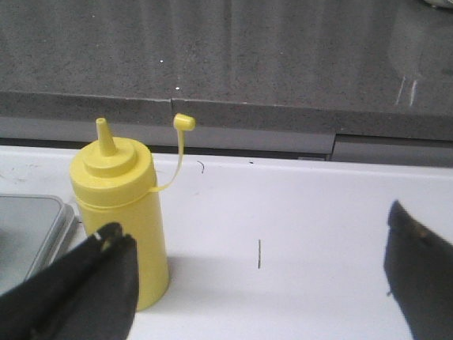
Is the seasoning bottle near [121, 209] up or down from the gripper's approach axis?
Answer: Down
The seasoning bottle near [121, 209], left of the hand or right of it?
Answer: Left
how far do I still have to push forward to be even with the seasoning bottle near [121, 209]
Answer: 0.153 m
